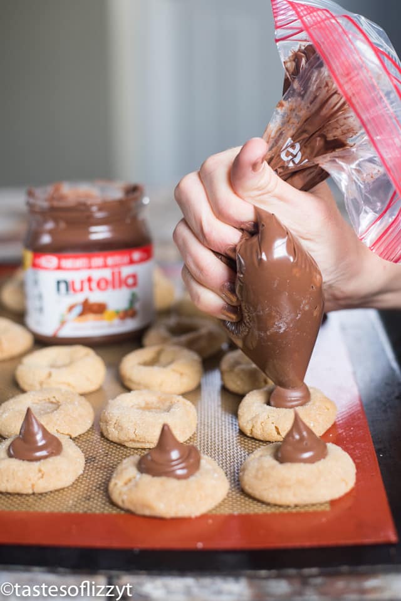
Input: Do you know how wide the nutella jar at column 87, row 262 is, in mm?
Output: About 80 mm.
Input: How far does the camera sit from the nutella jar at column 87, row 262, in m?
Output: It's 0.619 m away.
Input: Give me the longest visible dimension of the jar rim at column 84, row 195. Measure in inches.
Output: Estimated 3.0 in.
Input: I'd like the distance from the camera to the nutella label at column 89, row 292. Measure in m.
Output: The nutella label at column 89, row 292 sits about 0.623 m away.
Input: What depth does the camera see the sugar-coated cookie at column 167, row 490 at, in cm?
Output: It's about 45.1 cm away.
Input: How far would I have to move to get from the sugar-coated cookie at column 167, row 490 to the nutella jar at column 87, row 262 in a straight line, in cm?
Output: Approximately 20.7 cm.
